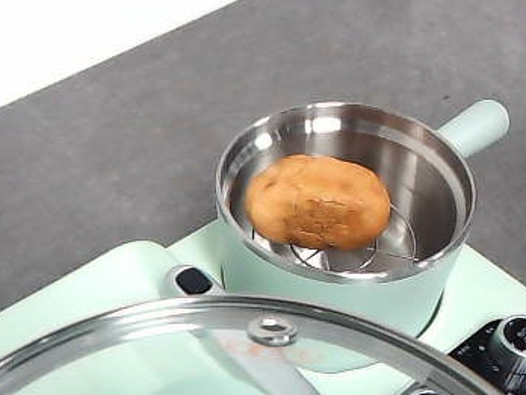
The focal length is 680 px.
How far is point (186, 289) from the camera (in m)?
0.396
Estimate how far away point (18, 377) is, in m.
0.176
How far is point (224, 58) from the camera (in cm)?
76.1
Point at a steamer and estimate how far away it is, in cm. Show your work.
Pixel: (348, 209)
Endpoints: (219, 160), (470, 221)
Size in pixels = sqrt((470 - 219)^2 + (221 - 160)^2) = 258 px
Actual size ≈ 15.5 cm
Depth = focal length * actual size / size in pixels = 680 * 15.5 / 258 = 40.9 cm
